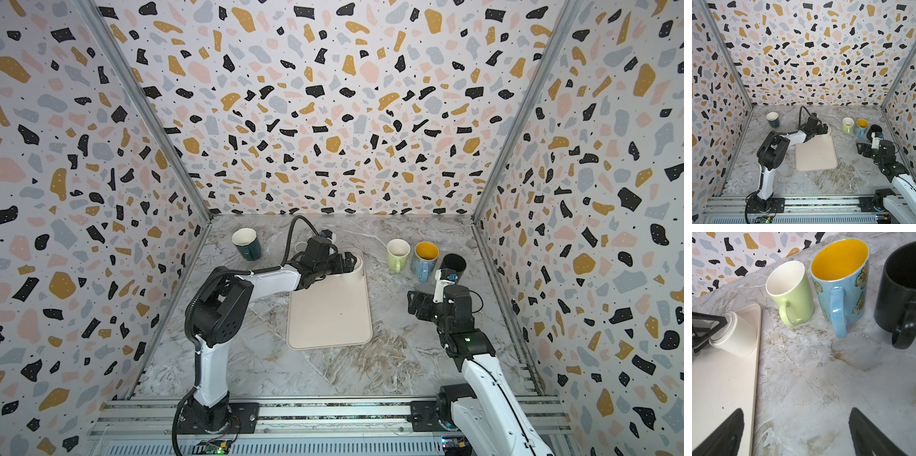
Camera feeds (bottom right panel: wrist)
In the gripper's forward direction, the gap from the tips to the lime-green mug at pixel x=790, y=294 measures 16.7 centimetres.
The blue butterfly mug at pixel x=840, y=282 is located 15.6 centimetres from the end effector's fingertips.
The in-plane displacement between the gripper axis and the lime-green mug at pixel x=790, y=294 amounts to 1.3 centimetres to the left and 6.2 centimetres up.
